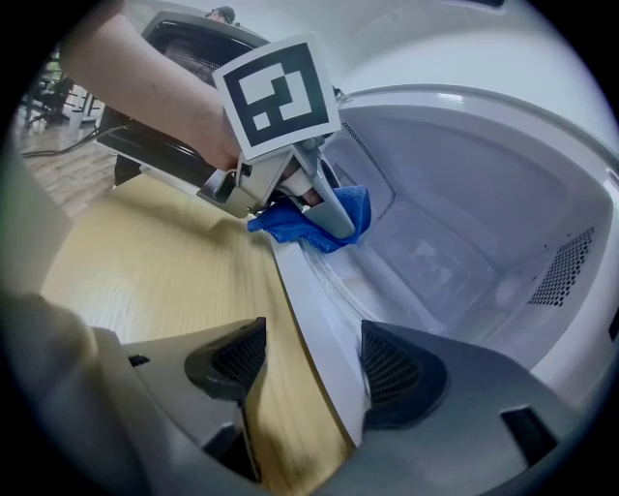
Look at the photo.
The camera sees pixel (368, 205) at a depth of 16.7 centimeters.
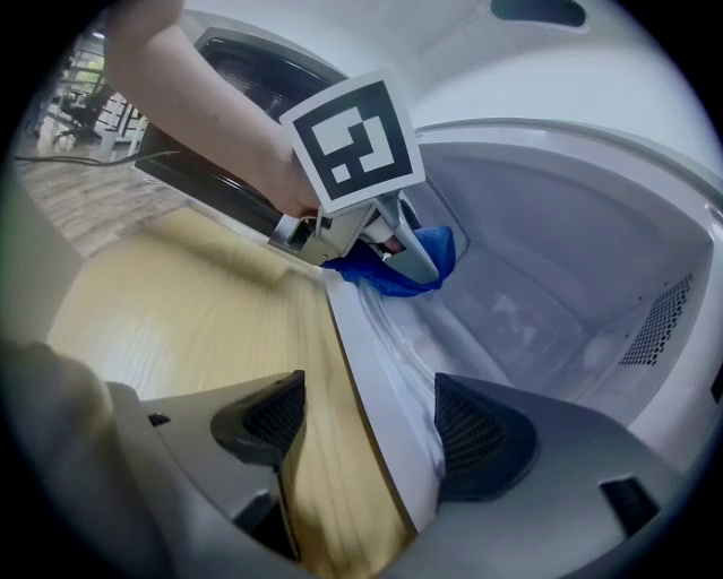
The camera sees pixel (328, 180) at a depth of 10.4 centimeters.
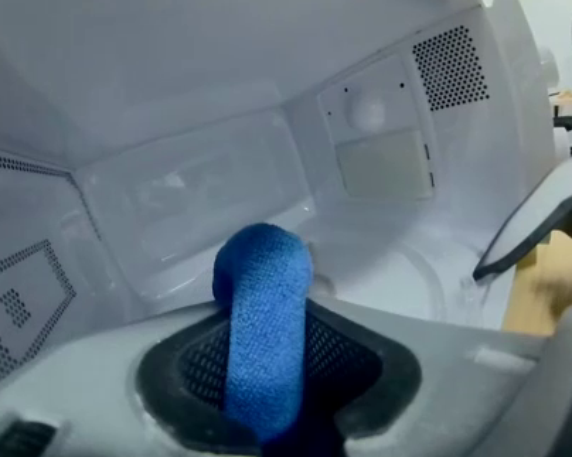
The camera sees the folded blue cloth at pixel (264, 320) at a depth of 6.9 centimeters.
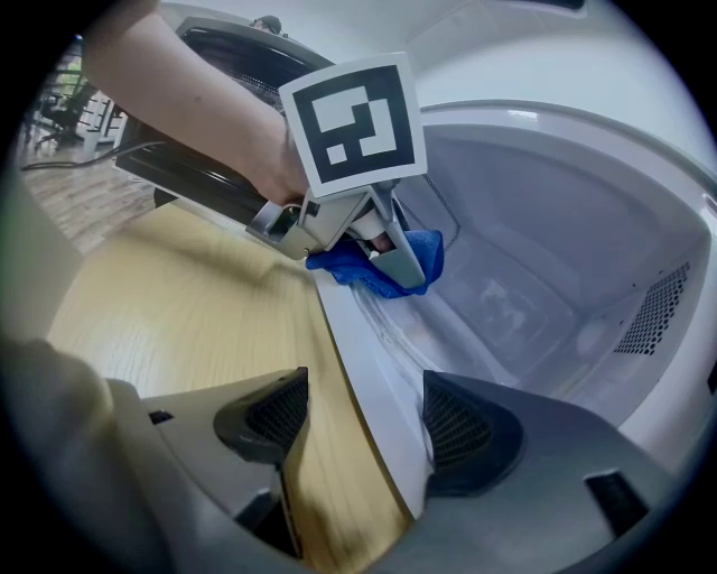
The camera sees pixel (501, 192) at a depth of 16.3 centimeters.
